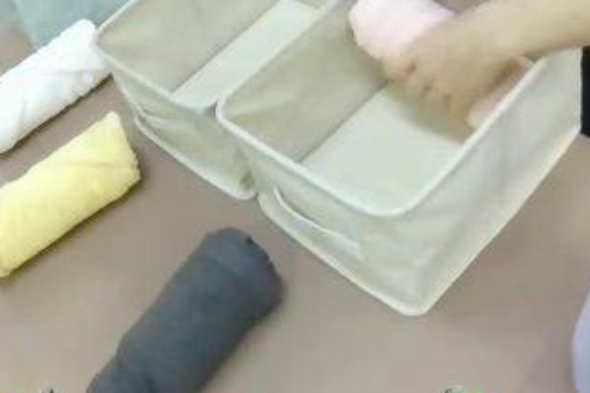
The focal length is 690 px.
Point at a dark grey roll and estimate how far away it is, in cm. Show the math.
Position in the image: (225, 288)
Opposite edges: (148, 310), (215, 369)
Size in pixels = sqrt((215 - 148)^2 + (369 - 310)^2) = 89 px
Real size ≈ 7.6 cm
Distance = focal length * real size / size in pixels = 690 * 7.6 / 89 = 58.9 cm
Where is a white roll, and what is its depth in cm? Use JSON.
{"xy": [67, 67], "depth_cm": 85.7}
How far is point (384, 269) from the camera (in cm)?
55.1
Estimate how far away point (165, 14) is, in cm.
78.0
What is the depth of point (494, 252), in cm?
59.2
